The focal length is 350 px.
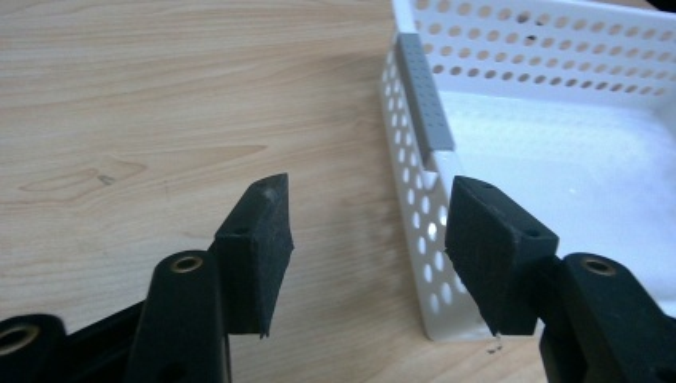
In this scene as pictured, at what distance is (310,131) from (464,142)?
0.376 feet

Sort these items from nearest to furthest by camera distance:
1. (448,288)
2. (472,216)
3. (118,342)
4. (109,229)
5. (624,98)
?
(118,342) < (472,216) < (448,288) < (109,229) < (624,98)

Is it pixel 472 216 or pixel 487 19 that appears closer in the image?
pixel 472 216

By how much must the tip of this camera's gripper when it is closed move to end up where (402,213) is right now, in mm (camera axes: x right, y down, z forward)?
(29, 5, 93)

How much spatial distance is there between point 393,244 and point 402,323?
44mm

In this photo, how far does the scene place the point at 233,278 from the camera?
76 millimetres

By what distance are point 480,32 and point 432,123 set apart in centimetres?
13.3

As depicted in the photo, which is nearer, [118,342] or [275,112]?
[118,342]

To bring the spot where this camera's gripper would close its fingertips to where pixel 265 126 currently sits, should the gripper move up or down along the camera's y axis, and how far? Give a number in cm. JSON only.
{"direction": "up", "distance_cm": 5.2}

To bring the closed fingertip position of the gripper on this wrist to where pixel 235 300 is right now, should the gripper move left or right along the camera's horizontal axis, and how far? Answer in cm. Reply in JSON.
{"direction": "left", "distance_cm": 3.3}

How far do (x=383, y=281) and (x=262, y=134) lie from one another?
122mm

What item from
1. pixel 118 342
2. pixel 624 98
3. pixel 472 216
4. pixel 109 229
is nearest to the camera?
pixel 118 342

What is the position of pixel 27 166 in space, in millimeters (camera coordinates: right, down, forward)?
(-174, -14, 192)

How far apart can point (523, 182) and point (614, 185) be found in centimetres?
7.7

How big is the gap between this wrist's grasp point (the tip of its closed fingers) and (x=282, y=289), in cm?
8.6

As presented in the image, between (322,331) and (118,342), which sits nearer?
(118,342)

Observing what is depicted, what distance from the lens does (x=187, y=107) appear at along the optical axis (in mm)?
234

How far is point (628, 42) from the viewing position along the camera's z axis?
0.259 metres

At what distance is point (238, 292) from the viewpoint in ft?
0.251

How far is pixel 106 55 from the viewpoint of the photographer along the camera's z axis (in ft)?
0.818

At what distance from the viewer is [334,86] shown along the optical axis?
0.883 feet

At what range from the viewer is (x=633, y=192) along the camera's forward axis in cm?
25.7

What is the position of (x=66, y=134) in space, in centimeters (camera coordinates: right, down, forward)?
(-16.4, -3.4, 20.7)

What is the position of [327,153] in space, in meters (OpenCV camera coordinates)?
(-0.007, -0.025, 0.231)

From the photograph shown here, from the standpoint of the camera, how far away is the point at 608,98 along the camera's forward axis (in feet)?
0.979

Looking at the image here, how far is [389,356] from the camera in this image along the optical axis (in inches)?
6.61

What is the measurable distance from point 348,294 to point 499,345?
8.3 centimetres
